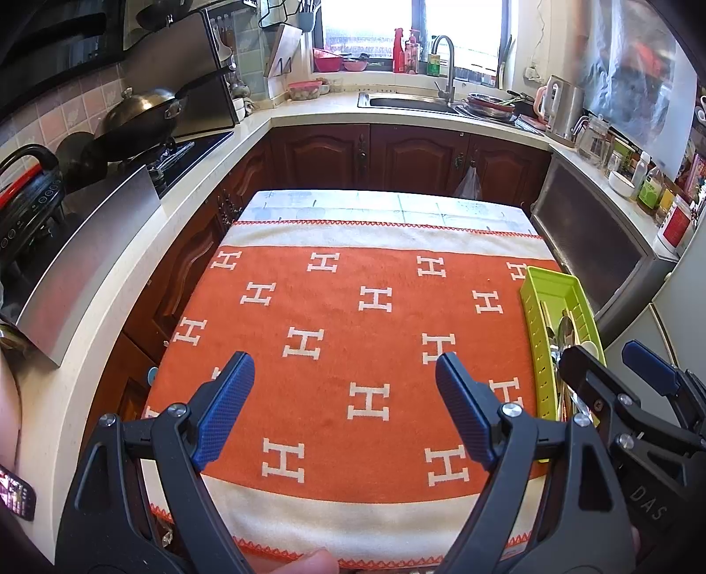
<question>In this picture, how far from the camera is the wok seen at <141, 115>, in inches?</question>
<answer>15.7 in, roughly.</answer>
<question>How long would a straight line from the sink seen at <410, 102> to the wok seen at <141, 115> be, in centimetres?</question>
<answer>Best guess: 104.1 cm.</answer>
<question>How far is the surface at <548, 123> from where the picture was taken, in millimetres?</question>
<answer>Roughly 795 mm.</answer>
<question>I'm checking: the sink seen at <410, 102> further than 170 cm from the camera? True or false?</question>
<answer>false</answer>
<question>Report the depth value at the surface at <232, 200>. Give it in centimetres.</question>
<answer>It's 64.6 cm away.</answer>
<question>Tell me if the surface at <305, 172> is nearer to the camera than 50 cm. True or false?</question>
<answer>false</answer>
